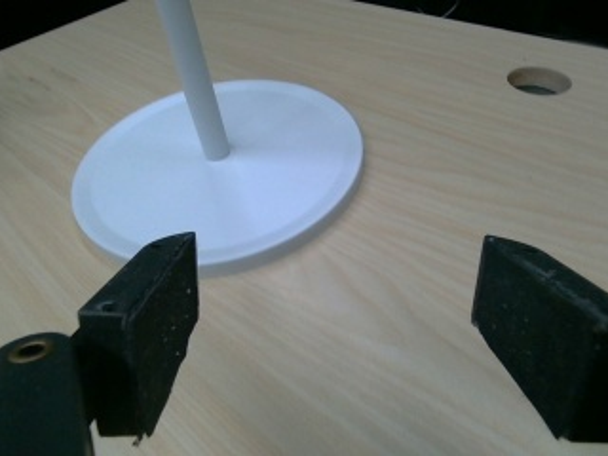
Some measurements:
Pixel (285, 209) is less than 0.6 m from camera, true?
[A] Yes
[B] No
A
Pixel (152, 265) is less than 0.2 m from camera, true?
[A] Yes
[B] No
A
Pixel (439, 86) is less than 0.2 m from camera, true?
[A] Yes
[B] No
B
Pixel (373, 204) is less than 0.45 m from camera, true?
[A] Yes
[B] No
A
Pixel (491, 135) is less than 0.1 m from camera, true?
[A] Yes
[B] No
B
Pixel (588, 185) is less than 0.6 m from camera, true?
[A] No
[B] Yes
B
